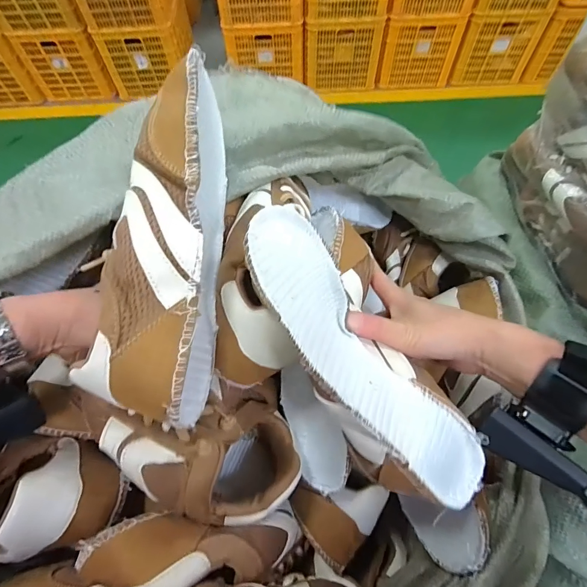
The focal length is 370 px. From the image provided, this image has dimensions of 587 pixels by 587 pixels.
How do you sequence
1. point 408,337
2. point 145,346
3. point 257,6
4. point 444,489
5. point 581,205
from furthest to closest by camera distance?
point 257,6, point 581,205, point 408,337, point 444,489, point 145,346

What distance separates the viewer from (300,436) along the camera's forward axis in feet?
1.045

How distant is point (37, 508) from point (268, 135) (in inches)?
13.05

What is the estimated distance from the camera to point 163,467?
0.773 ft

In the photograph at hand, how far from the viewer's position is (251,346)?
255 mm

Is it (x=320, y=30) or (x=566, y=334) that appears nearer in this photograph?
(x=566, y=334)

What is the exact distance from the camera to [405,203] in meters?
0.416

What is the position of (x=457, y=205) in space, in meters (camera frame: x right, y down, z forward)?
(0.179, -0.095, 0.404)

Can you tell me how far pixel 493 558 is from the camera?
27.0 cm

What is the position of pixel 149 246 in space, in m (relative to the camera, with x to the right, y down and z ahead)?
(-0.081, -0.026, 0.210)

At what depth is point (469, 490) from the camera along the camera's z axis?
255 millimetres

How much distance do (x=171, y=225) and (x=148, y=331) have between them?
2.45 inches

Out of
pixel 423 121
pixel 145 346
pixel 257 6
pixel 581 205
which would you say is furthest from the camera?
pixel 423 121

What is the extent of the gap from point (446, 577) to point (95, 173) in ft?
1.398

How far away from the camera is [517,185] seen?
453 mm

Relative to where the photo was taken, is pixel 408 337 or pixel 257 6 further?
pixel 257 6

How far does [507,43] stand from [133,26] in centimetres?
198.7

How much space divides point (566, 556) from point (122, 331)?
46.4cm

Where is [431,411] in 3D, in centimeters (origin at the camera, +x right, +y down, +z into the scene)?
(9.7, 8.2, 26.0)

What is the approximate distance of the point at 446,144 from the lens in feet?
7.606

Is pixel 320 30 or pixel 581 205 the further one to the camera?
pixel 320 30

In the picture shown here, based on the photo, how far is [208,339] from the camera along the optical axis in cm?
25.2

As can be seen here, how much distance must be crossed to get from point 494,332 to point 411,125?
2.424 m
